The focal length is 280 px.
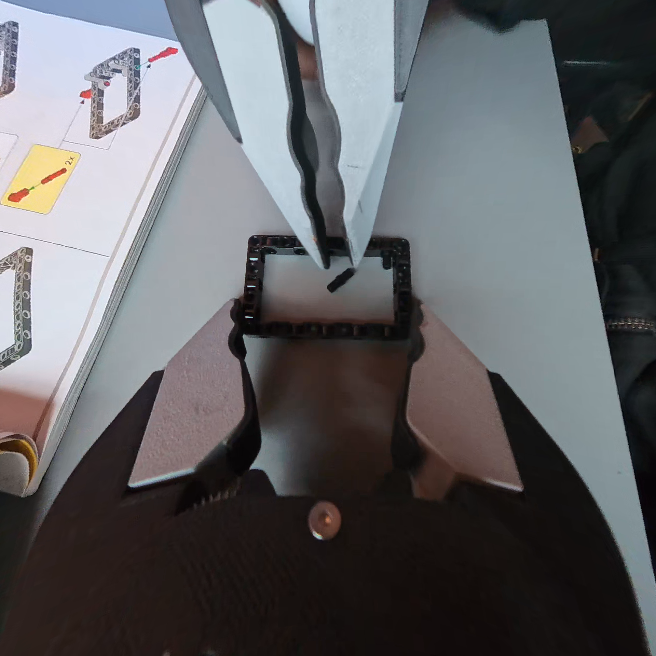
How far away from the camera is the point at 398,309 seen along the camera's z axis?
145mm

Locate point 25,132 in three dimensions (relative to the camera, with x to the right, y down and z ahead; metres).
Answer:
(-0.181, -0.117, 0.165)

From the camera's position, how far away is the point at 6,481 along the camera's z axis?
0.12 meters

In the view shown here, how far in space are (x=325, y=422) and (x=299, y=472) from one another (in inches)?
1.03

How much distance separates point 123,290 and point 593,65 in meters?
0.41

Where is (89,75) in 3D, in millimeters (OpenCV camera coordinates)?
(-152, -160, 175)

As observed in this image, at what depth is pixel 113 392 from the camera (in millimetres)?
140

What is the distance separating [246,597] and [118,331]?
0.493 ft

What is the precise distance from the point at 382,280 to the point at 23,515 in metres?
0.21

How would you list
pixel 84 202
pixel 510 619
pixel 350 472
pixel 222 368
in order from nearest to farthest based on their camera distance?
pixel 510 619
pixel 222 368
pixel 350 472
pixel 84 202

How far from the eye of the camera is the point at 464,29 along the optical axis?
19.2 cm

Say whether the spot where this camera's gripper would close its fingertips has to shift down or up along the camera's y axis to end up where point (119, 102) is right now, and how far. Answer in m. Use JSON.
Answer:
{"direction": "up", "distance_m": 0.125}

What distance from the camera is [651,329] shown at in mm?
145

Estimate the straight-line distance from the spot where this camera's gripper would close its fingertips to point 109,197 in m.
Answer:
0.14

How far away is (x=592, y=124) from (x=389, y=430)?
1273mm

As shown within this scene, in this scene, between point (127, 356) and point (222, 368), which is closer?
point (222, 368)

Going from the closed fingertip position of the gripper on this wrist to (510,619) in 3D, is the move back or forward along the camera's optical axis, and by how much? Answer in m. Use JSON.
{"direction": "back", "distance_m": 0.113}

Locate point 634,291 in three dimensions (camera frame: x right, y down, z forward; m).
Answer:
(0.169, -0.020, 0.152)

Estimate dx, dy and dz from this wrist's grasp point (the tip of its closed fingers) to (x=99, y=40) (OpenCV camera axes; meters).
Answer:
(-0.150, -0.174, 0.029)

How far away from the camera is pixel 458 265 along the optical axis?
156 millimetres

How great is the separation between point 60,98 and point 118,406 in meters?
0.20

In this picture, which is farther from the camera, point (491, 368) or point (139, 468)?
point (491, 368)

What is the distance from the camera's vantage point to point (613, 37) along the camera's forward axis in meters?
0.23

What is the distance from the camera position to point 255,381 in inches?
5.59

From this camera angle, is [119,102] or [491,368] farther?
[119,102]

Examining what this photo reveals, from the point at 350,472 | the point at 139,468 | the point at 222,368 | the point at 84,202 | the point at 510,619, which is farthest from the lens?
the point at 84,202

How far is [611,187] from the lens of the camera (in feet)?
0.61
